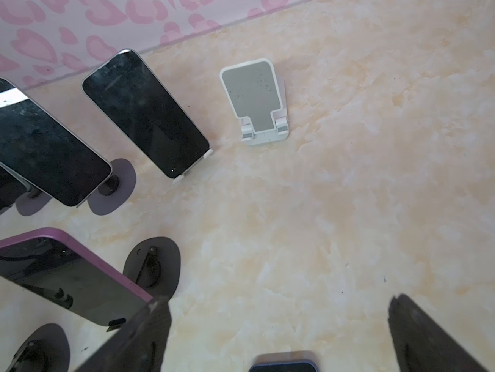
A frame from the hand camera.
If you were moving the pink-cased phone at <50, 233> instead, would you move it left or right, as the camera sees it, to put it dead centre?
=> right
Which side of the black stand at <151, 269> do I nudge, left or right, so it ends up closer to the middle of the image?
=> left
